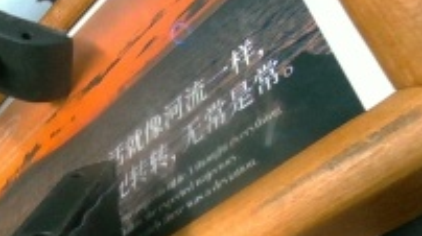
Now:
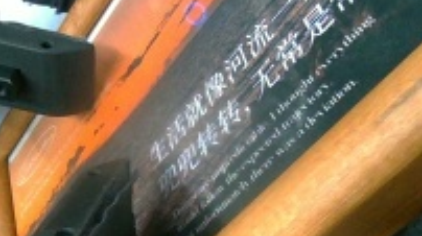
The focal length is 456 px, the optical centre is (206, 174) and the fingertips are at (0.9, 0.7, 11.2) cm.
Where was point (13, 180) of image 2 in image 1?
out of view
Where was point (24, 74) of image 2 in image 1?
[3, 61]
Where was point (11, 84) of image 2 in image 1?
out of view
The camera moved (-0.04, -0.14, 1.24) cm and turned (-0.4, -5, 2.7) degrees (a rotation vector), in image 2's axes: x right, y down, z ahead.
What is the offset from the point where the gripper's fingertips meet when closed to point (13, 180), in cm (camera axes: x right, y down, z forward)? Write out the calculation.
Match in image 1: out of view, so can't triangulate
Depth ≈ 16.7 cm
Right of the camera = (x − centre x) × depth / focal length = (13 − 206) × 16.7 / 456 = -7.1 cm
Down from the camera = (y − centre y) × depth / focal length = (180 − 174) × 16.7 / 456 = 0.2 cm
From the fingertips = (right, down, depth) − fingertips = (-7.1, 0.2, 16.7) − (0.9, 0.7, 11.2) = (-8.0, -0.5, 5.5) cm
Between the fingers? no
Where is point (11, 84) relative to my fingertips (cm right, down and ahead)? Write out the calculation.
Match in image 1: out of view, so can't triangulate
Depth ≈ 11.1 cm
Right of the camera = (x − centre x) × depth / focal length = (11 − 206) × 11.1 / 456 = -4.7 cm
Down from the camera = (y − centre y) × depth / focal length = (84 − 174) × 11.1 / 456 = -2.2 cm
From the fingertips = (right, down, depth) − fingertips = (-4.7, -2.2, 11.1) − (0.9, 0.7, 11.2) = (-5.6, -2.9, -0.1) cm
Between the fingers? no
